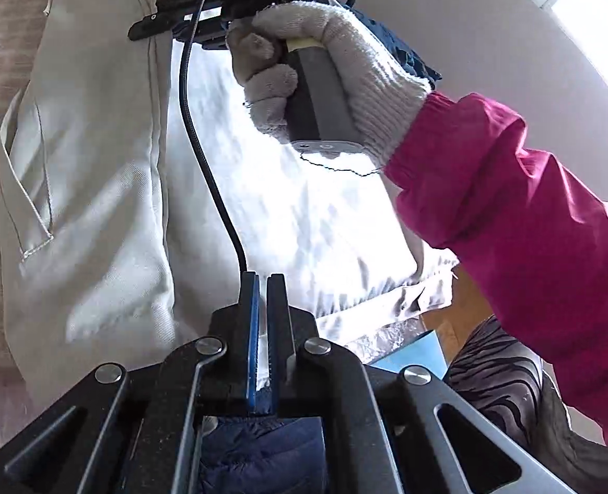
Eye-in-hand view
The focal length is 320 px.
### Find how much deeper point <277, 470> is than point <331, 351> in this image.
Something like 0.280 m.

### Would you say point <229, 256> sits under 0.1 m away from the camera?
no

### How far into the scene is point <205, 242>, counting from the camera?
Close to 0.209 m.

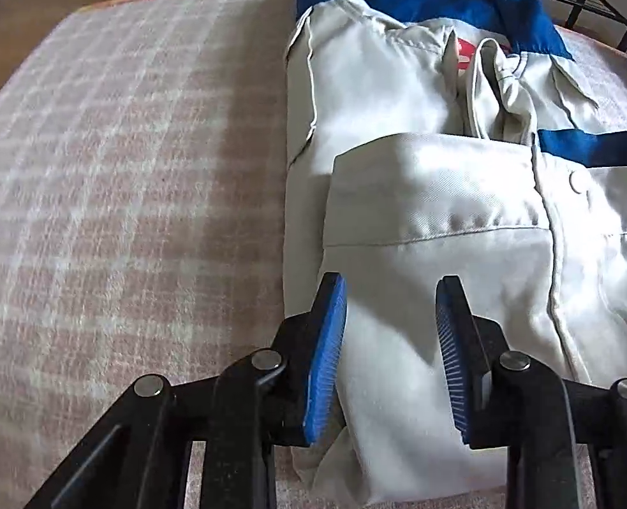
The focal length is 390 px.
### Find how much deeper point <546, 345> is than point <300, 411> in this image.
Something like 0.084 m.

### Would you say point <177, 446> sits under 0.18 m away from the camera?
yes

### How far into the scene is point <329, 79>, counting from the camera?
Close to 0.235 m.

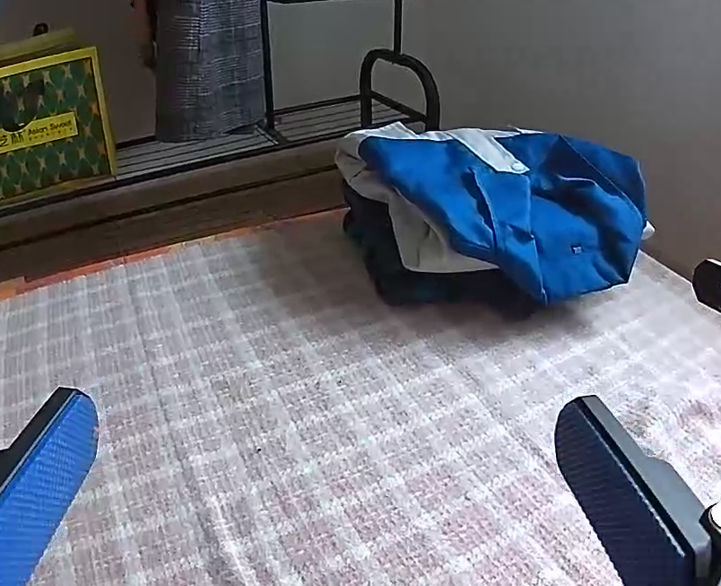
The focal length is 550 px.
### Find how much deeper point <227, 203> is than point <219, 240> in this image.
Something like 0.689 m.

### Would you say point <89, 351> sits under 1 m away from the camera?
yes

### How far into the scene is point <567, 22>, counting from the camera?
Close to 1.167 m.

